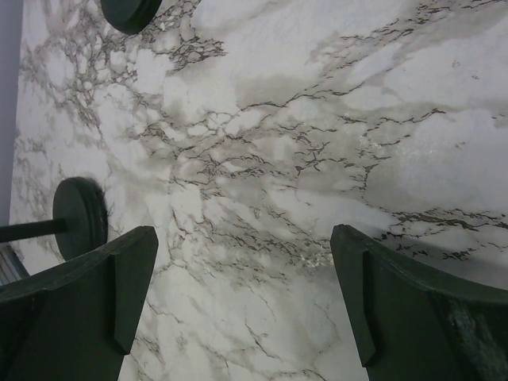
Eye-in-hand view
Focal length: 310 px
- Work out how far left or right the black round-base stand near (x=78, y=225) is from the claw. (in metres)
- Left: 0.193 m.
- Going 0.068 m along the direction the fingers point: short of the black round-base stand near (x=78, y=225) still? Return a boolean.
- True
